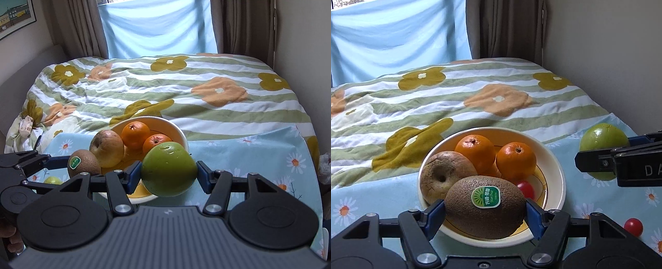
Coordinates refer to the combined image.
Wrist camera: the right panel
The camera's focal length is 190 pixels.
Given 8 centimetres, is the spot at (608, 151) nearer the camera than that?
no

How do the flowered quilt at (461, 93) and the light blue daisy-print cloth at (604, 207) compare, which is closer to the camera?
the light blue daisy-print cloth

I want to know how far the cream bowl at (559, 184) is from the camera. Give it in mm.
approximately 250 millimetres

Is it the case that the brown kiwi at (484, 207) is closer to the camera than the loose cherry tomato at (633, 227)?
yes

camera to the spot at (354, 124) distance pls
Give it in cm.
approximately 69.0 centimetres

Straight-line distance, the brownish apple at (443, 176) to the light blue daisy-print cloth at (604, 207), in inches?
approximately 9.5 inches

